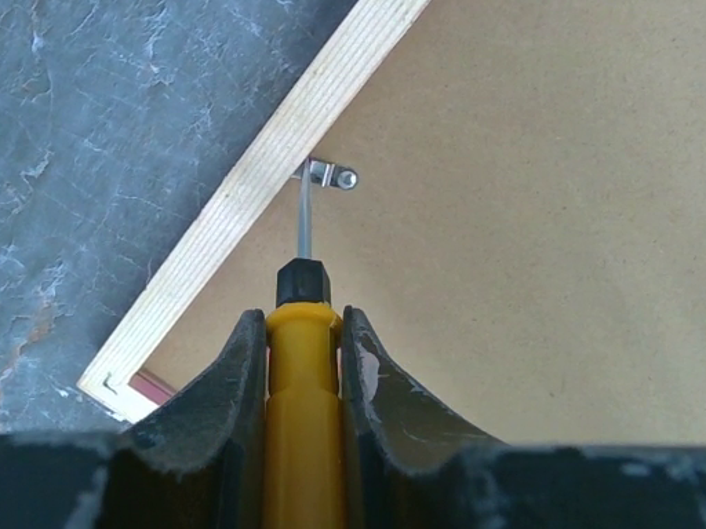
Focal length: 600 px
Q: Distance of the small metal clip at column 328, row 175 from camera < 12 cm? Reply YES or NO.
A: NO
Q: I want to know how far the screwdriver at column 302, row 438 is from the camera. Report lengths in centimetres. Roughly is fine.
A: The screwdriver at column 302, row 438 sits about 10 cm away.
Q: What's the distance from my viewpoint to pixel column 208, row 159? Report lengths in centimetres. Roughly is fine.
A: About 20 cm.
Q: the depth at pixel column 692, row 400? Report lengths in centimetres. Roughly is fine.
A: That's 22 cm.
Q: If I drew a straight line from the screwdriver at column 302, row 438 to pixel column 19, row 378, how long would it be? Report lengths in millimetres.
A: Approximately 194 mm.
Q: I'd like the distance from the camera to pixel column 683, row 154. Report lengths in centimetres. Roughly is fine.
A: About 18 cm from the camera.
